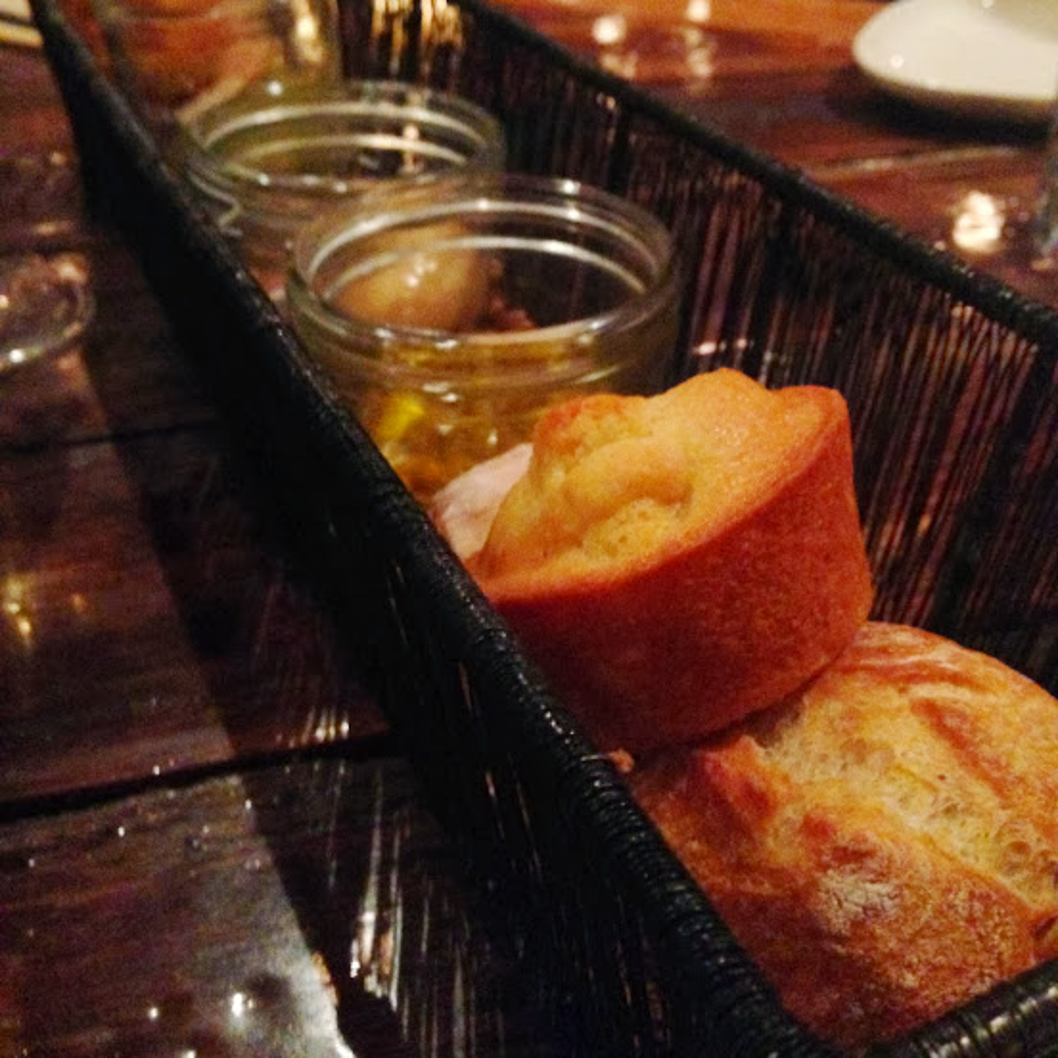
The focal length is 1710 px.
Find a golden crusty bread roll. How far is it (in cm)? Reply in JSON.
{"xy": [683, 554], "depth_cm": 27.0}
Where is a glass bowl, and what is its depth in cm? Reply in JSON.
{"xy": [322, 156], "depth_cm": 47.2}
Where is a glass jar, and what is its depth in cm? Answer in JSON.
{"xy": [480, 313], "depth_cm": 39.7}
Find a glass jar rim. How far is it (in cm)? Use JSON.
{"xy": [478, 200], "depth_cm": 40.3}
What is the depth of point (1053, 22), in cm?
61.0
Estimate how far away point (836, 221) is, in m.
0.341
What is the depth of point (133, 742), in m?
0.322
